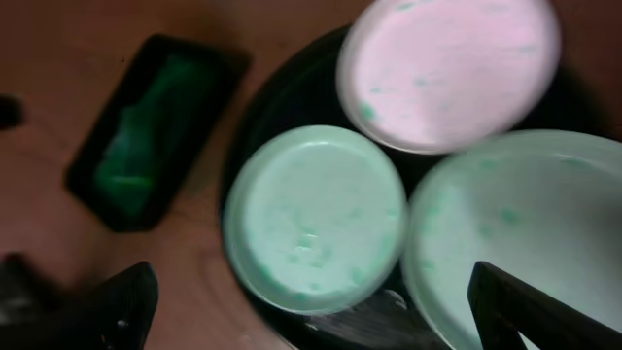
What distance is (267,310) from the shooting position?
315mm

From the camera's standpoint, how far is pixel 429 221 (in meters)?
0.278

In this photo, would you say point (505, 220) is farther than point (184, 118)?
No

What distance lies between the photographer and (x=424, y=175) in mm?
295

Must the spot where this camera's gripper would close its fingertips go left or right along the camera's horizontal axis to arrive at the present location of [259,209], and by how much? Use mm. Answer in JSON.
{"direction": "left", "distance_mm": 55}

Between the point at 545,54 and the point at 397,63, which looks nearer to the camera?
the point at 545,54

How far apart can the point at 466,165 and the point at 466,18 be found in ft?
0.469

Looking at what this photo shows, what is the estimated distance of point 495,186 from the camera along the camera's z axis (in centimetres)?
26.3

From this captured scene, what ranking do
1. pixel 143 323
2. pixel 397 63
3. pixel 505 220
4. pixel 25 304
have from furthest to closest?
pixel 25 304, pixel 397 63, pixel 505 220, pixel 143 323

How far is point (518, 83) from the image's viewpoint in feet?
0.878

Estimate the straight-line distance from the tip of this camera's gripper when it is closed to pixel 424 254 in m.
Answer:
0.207

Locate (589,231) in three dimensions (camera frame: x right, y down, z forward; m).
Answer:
(0.208, 0.043, 0.231)

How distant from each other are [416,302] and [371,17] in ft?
0.908

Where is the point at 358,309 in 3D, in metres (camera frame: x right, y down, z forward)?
(0.045, 0.122, 0.283)

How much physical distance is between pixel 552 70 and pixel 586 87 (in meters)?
0.038

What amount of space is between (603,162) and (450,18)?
0.178 meters

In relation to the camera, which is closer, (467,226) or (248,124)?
(467,226)

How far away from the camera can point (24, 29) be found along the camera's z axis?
797 millimetres

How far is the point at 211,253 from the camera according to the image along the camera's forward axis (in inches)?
14.59

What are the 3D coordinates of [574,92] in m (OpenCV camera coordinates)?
(0.228, -0.069, 0.267)

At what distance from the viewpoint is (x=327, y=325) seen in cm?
29.0

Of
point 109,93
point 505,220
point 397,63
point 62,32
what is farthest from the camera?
point 62,32

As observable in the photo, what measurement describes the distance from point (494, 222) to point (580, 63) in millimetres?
162

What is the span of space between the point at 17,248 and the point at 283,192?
51.2 centimetres

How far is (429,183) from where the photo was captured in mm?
277

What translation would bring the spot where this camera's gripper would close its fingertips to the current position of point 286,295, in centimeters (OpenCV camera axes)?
(-2.1, 8.4, 21.4)

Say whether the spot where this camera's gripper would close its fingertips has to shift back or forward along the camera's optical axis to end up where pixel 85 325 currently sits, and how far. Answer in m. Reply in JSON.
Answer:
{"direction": "back", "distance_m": 0.028}
